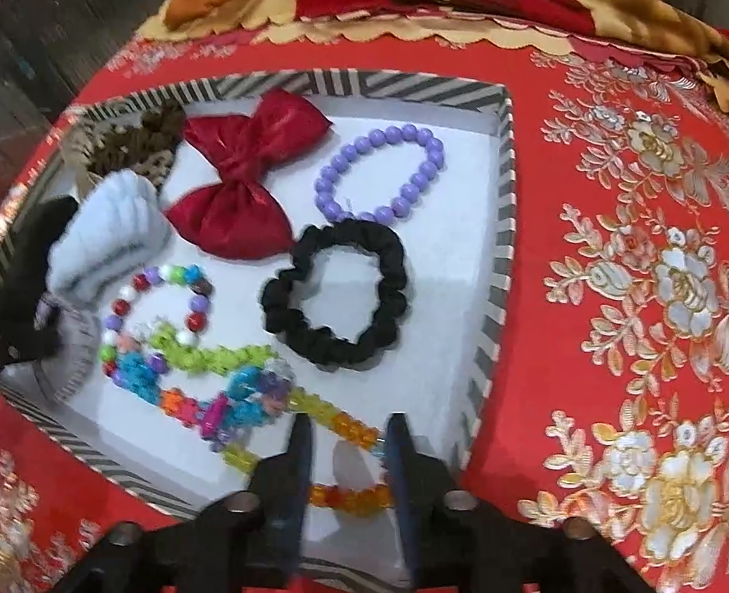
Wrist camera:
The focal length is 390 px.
- farther-by pixel [468, 135] vs pixel [335, 508]: 7 cm
- camera depth of pixel [602, 120]: 21 cm
- pixel [457, 428] distance to camera: 13 cm
- far object pixel [397, 25] vs pixel [546, 511]: pixel [397, 25]
- distance from camera to pixel [409, 26]: 27 cm
- true distance pixel [602, 120] to pixel [546, 511]: 24 cm
- direct distance pixel [335, 508]–pixel [457, 428]: 6 cm
